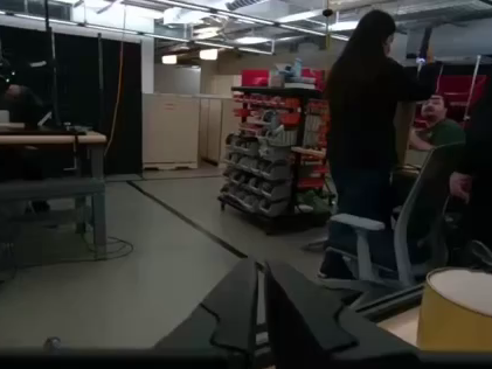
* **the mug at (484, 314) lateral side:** Right.
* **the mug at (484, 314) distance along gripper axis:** 143 mm.
